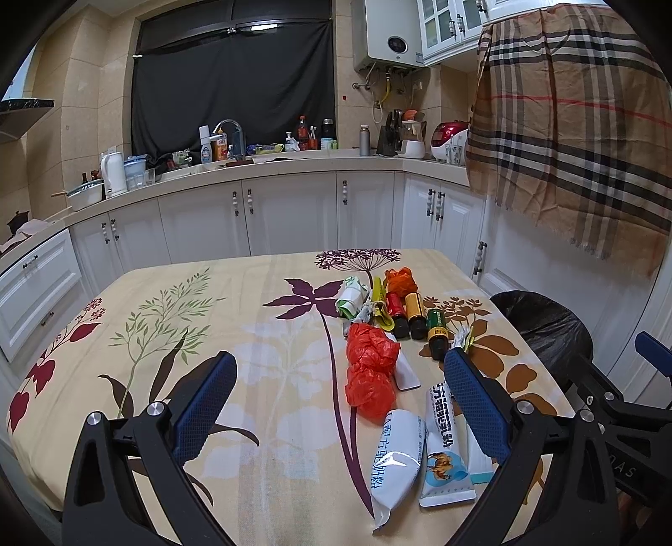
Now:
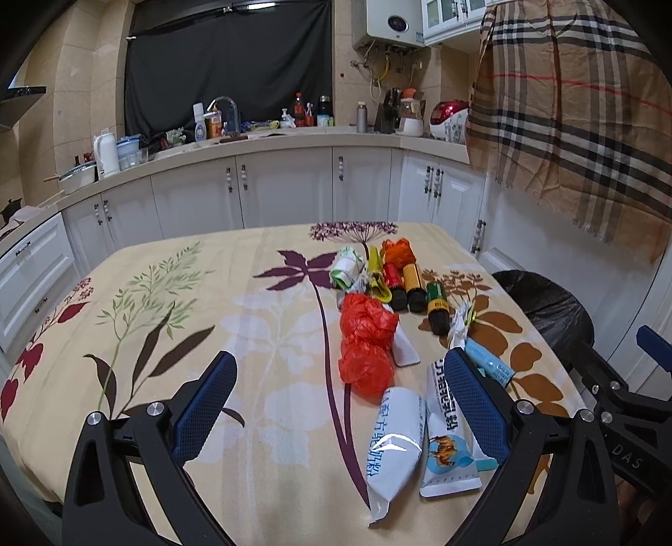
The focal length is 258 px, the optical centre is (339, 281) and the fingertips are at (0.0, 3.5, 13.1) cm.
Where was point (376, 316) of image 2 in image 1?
[380, 345]
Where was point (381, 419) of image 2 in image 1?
[384, 438]
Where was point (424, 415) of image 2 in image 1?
[423, 434]
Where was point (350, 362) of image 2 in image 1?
[356, 388]
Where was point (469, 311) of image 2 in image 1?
[467, 337]
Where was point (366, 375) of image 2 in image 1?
[371, 399]
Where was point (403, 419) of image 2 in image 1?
[404, 438]
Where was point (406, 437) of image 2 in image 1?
[407, 454]
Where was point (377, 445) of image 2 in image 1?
[380, 461]
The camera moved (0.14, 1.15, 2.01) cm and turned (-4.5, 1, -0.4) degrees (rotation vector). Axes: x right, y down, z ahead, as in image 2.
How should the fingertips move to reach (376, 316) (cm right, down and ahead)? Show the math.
Match in image 1: (380, 345)
Lens distortion: small
Without the rotation = (380, 345) rotated by (4.5, -1, 0.4) degrees = (374, 324)
Shift in y = 324 - 316 = 8 px, too small to triangulate
Estimated depth ≈ 21.3 cm
Right of the camera = (x - centre x) × depth / focal length = (376 - 339) × 21.3 / 258 = 3.1 cm
Down from the camera = (y - centre y) × depth / focal length = (316 - 281) × 21.3 / 258 = 2.9 cm
Offset = (right, down, depth) - fingertips = (3.1, 2.9, 21.3) - (0.0, 3.5, 13.1) = (3.1, -0.6, 8.2) cm
Would the fingertips close on that exact spot? no
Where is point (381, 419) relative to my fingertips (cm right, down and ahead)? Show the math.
Match in image 1: (384, 438)
Lens distortion: too large to triangulate
Estimated depth ≈ 15.8 cm
Right of the camera ≈ 2.9 cm
Down from the camera ≈ 9.5 cm
Offset = (right, down, depth) - fingertips = (2.9, 9.5, 15.8) - (0.0, 3.5, 13.1) = (2.9, 6.0, 2.7) cm
Would the fingertips close on that exact spot? no
